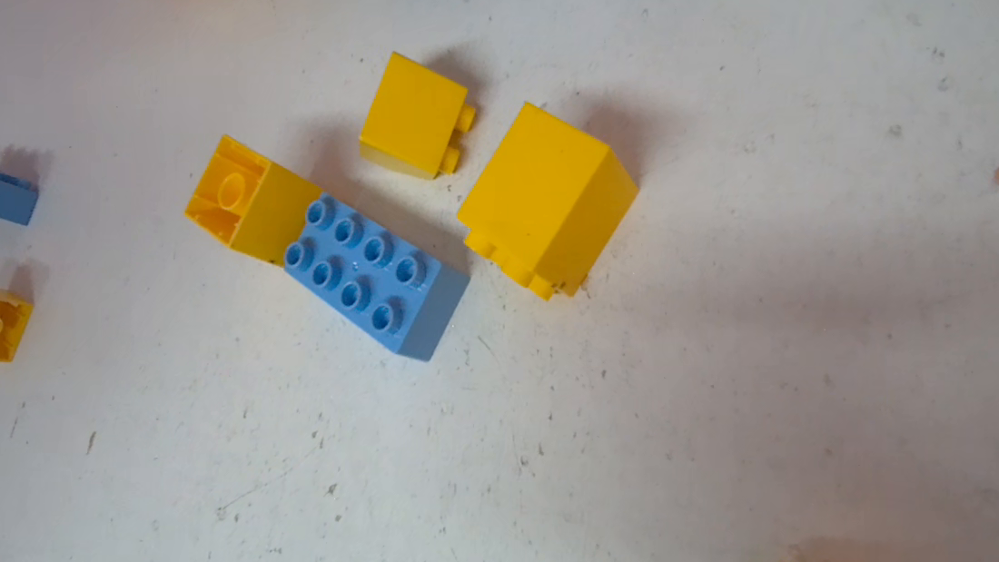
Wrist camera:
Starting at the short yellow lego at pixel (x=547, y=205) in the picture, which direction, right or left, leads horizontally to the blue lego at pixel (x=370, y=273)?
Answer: left
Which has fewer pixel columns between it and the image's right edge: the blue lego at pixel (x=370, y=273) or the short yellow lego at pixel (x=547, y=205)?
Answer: the short yellow lego
